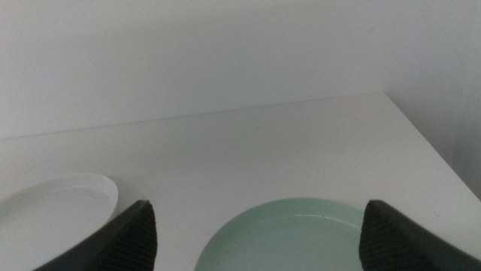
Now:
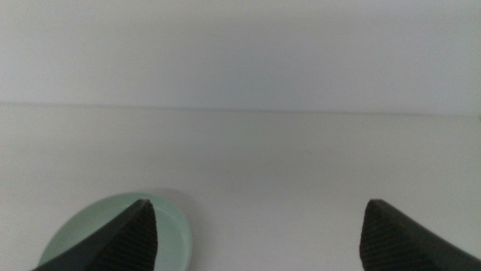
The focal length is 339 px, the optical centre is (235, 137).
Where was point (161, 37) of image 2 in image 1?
[94, 47]
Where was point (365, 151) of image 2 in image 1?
[289, 124]
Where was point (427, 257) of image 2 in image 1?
on the gripper
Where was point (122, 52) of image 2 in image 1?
[58, 68]
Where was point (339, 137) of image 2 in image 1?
[266, 119]
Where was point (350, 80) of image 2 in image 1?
[267, 69]
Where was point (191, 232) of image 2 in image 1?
[118, 195]
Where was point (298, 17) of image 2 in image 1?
[211, 14]
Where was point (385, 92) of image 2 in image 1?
[299, 78]
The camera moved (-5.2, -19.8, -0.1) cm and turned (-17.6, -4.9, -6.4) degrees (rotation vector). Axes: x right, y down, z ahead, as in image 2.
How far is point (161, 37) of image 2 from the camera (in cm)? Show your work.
In image 1: (94, 47)
Lens distortion: small
Without the rotation = (94, 47) rotated by (17.6, 4.9, 6.4) degrees = (127, -90)
Shift in y = -90 − 37 = -127 px
Pixels from centre = -90 − 137 = -227 px
Depth = (focal length × move down − pixels from centre × move ahead) ÷ shift = (339 × (-19.8) − (-227) × (-0.1)) ÷ (-127) = (-6712.2 − 22.7) ÷ (-127) = -6734.9 ÷ (-127) = 53.0 cm
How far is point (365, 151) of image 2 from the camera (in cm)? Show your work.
In image 1: (289, 124)
Lens distortion: small
Without the rotation = (289, 124) rotated by (17.6, 4.9, 6.4) degrees = (331, 22)
Shift in y = 22 − 151 = -129 px
Pixels from centre = 22 − 137 = -115 px
Depth = (focal length × move down − pixels from centre × move ahead) ÷ shift = (339 × (-19.8) − (-115) × (-0.1)) ÷ (-129) = (-6712.2 − 11.5) ÷ (-129) = -6723.7 ÷ (-129) = 52.1 cm
